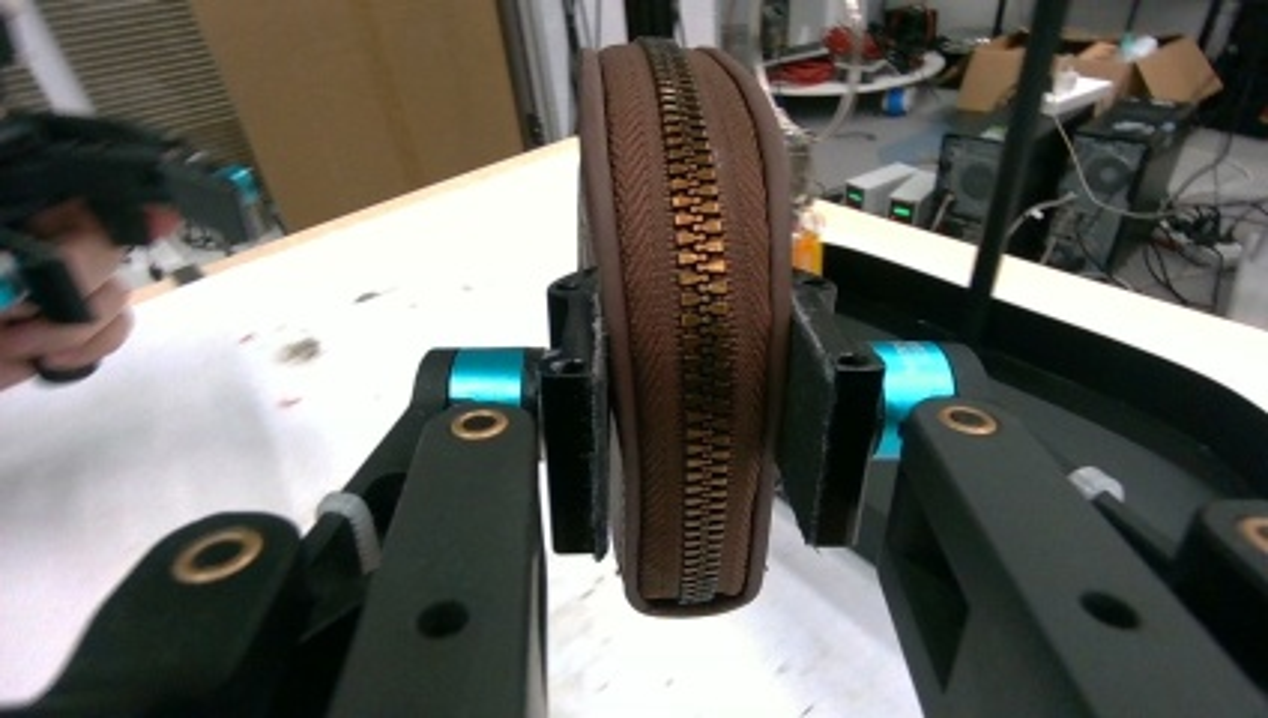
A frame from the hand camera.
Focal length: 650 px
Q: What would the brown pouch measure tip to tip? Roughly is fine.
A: 10 centimeters
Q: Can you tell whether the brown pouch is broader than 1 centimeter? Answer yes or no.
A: yes
